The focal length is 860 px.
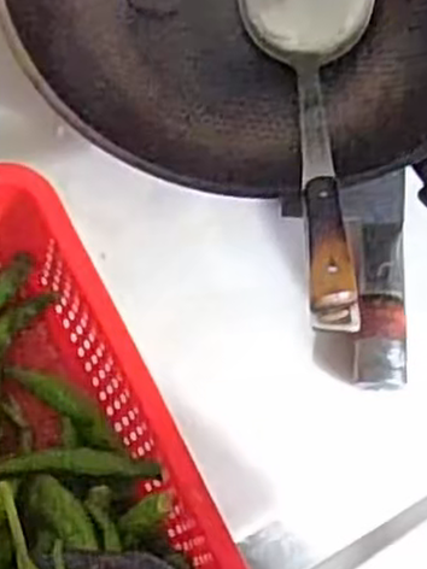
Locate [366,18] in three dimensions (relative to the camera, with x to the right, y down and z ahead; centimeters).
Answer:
(10.4, -18.0, 62.3)

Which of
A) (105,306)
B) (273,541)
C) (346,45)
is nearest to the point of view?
(105,306)

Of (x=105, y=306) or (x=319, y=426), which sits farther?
(x=319, y=426)

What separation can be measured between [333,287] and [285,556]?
0.23 m

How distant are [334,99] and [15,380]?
0.30 meters

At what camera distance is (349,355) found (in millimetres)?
557

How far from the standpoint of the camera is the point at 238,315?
1.956ft

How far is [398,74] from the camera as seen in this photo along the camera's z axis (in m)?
0.60

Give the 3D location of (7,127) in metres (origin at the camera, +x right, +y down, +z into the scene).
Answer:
(-0.146, -0.111, 0.625)

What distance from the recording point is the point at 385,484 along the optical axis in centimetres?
58.4

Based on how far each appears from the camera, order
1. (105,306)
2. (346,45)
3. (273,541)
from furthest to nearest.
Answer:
(346,45), (273,541), (105,306)

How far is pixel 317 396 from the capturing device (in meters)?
0.60

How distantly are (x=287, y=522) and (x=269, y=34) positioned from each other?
33.7 cm

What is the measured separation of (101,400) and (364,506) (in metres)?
0.20

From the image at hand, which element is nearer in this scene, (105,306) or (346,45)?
(105,306)

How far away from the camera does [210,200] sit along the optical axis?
1.950 feet

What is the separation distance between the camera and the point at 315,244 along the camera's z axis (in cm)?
44.4

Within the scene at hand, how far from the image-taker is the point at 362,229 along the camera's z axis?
1.931 feet

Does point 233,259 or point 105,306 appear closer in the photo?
point 105,306

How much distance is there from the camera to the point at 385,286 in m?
0.57

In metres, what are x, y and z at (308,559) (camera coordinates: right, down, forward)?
(0.064, 0.185, 0.564)

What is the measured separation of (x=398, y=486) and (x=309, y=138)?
24.0 cm

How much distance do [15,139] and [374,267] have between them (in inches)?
10.53
